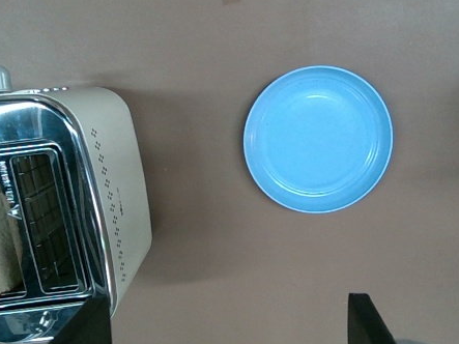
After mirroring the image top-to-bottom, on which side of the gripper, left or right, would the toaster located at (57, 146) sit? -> left
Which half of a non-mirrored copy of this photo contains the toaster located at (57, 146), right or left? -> left
